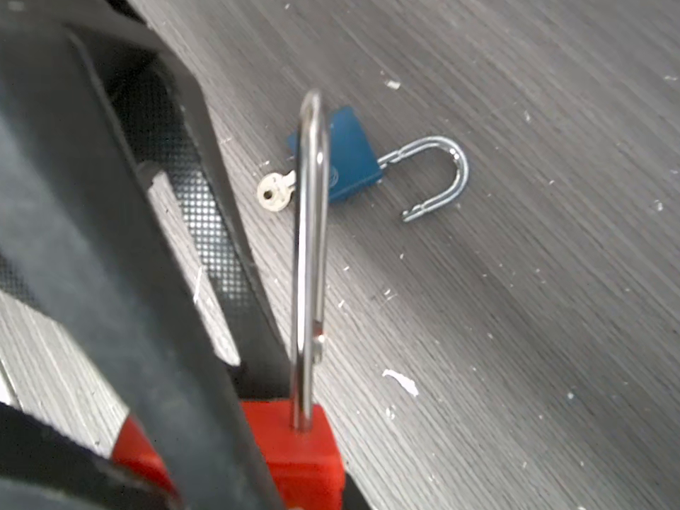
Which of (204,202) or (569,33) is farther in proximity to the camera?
(569,33)

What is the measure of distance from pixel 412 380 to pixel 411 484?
4.1 cm

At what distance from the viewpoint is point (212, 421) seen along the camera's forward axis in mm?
61

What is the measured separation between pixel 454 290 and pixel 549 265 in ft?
0.131

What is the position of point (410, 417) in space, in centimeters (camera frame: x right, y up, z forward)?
(2.8, -6.8, 23.1)

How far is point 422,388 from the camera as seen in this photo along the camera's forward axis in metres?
0.232

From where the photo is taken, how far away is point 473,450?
228mm

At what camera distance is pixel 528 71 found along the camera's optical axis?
0.811 ft

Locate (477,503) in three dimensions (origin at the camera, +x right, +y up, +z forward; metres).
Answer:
(0.054, -0.097, 0.226)

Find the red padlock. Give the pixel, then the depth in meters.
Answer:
(299, 479), 0.078 meters

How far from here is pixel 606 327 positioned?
0.233 m

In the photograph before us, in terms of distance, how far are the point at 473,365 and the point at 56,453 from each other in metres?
0.194

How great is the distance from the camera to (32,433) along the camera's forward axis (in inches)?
2.59

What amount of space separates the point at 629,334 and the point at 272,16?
0.218 m

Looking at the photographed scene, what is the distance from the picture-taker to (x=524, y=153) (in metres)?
0.243

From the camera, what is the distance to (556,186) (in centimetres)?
24.1

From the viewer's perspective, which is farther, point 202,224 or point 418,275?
point 418,275

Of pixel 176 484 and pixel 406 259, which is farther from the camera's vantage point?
pixel 406 259
